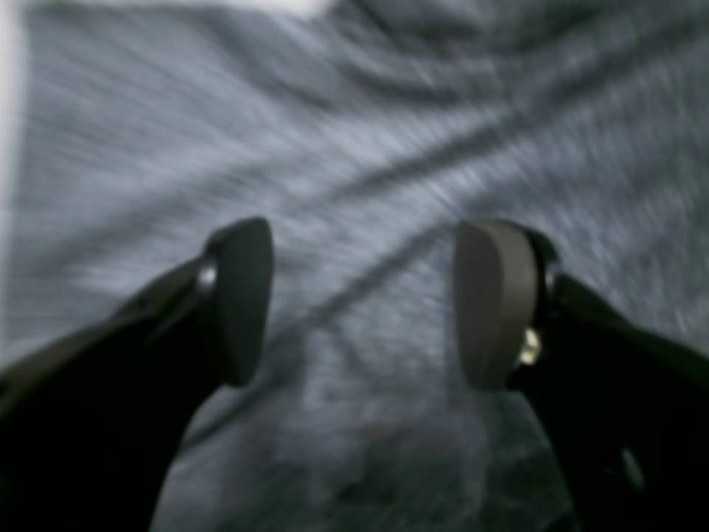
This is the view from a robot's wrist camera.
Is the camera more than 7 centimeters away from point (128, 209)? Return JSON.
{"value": true}

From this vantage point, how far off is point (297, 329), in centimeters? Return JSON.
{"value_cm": 15.3}

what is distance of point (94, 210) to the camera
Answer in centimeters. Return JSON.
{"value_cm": 15.1}

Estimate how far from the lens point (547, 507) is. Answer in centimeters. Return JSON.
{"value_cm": 15.2}

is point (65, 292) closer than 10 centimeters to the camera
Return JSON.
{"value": false}

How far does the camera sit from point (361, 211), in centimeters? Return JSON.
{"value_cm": 15.4}

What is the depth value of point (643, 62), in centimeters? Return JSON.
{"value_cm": 15.7}

